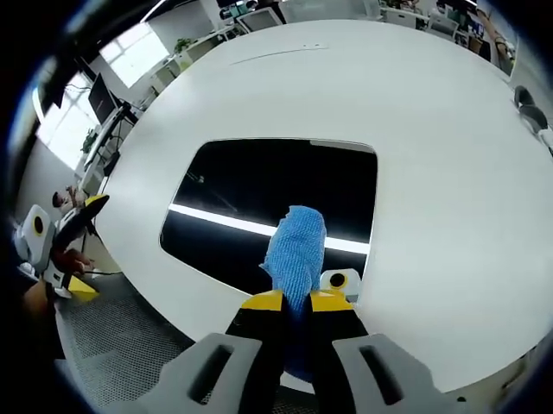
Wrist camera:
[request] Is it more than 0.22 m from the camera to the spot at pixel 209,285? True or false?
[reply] False.
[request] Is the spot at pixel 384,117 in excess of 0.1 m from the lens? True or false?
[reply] True.
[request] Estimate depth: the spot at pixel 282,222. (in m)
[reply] 0.125 m or so.
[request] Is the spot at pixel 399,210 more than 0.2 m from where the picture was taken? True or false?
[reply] False.
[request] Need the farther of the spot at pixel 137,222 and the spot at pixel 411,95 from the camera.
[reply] My answer is the spot at pixel 137,222.
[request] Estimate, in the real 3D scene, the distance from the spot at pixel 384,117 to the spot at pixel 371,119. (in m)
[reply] I'd say 0.018 m.
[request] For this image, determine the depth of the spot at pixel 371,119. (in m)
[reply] The spot at pixel 371,119 sits about 0.176 m away.
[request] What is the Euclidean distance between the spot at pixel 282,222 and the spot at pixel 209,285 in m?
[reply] Somewhere around 0.096 m.
